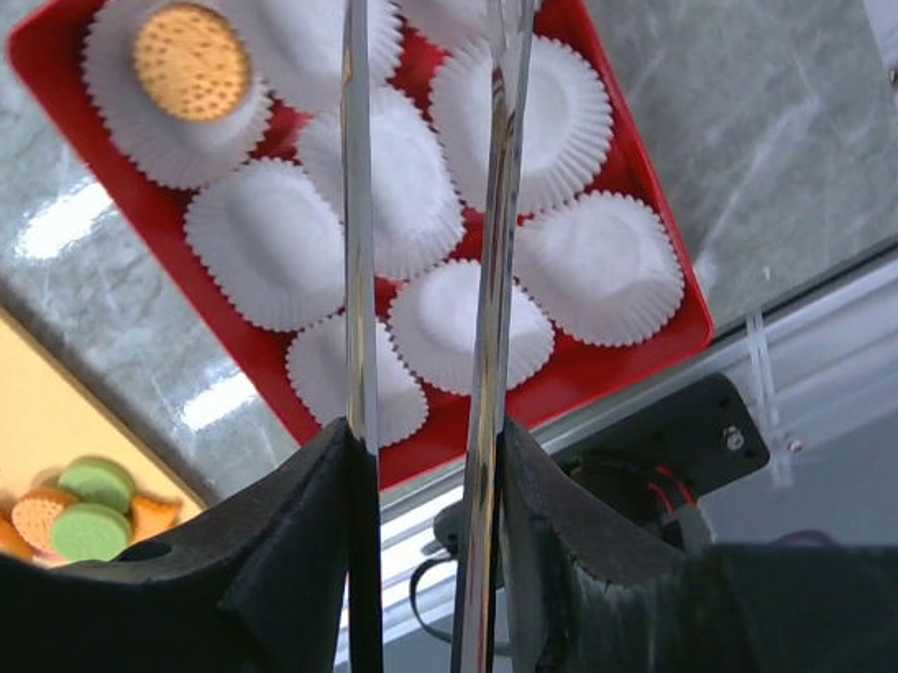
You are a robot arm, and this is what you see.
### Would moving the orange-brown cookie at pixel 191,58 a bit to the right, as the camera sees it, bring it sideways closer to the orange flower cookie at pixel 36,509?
No

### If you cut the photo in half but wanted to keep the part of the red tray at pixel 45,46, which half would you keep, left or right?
Left

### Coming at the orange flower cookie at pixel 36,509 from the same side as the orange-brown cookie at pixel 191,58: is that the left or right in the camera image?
Right

